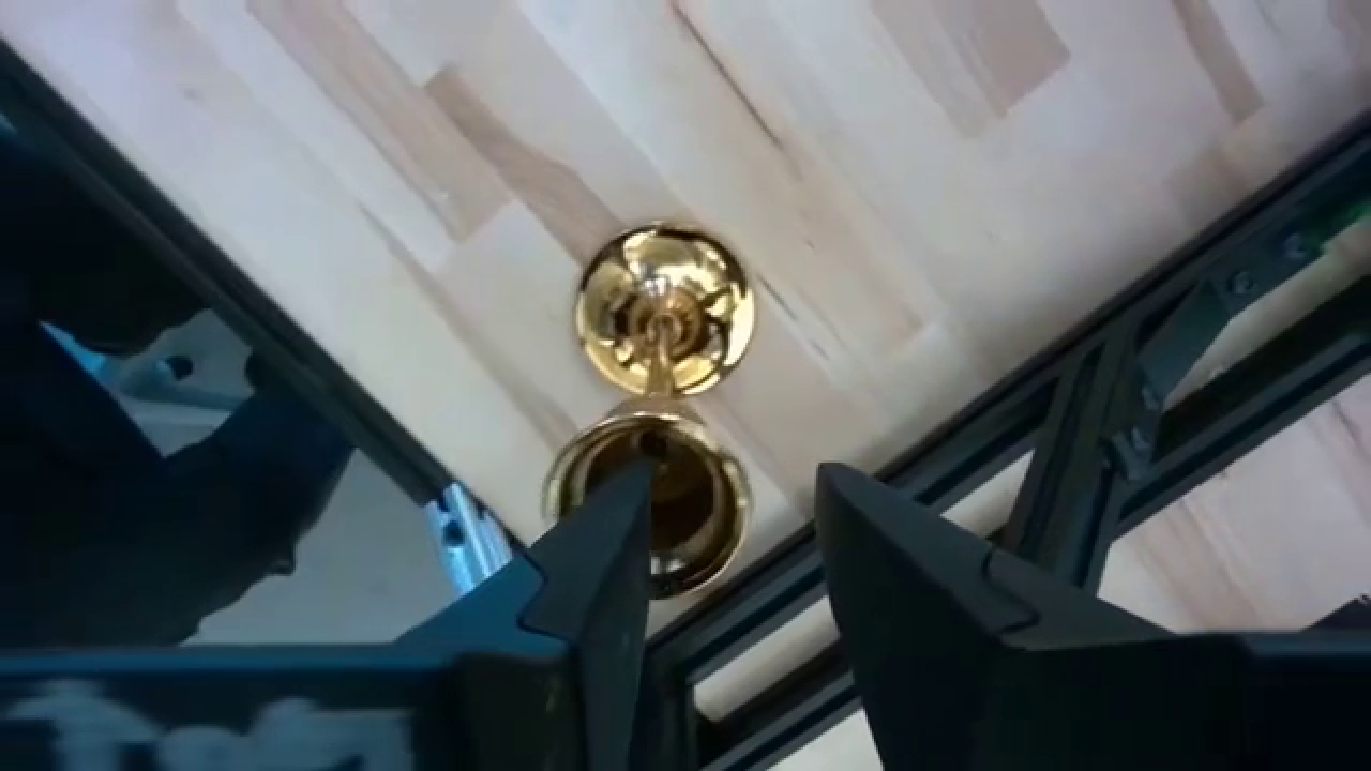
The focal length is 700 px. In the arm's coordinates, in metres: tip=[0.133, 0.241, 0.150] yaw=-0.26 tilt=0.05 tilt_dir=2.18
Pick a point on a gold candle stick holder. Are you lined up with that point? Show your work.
Gold candle stick holder: at (667, 311)
Spot straight below the gripper: (729, 299)
Error right in the image ≈ -0.022 m
Error up in the image ≈ -0.004 m
Image right, in the arm's axes = (cos(yaw), sin(yaw)) = (cos(-0.26), sin(-0.26)) = (0.966, -0.257)
Image up, in the arm's axes = (-sin(yaw), cos(yaw)) = (0.257, 0.966)
Move = error right * image right + error up * image up = -0.022 * (0.966, -0.257) + (-0.004) * (0.257, 0.966) = (-0.022, 0.002) m
Target = tip + move = (0.133, 0.241) + (-0.022, 0.002) = (0.111, 0.243) m
Length of the move = sqrt((-0.022)^2 + 0.002^2) = 0.022 m
Lined up (within 0.02 m)? 0.022 >= 0.02, so no
